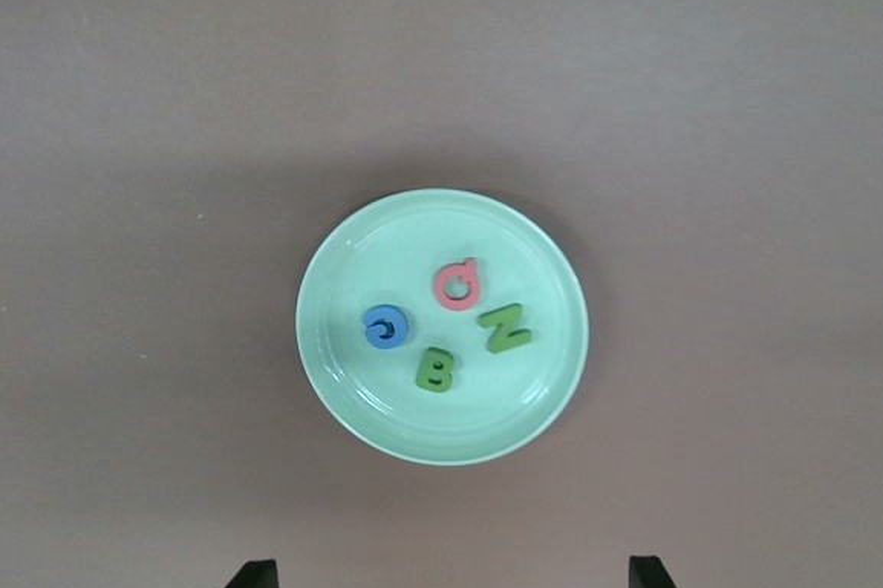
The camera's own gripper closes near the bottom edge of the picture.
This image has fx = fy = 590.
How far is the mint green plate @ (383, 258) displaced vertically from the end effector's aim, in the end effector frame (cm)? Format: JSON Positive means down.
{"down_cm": -9.5}
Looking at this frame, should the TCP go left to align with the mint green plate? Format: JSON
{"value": true}
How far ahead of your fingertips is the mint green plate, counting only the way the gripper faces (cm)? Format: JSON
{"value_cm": 25.6}
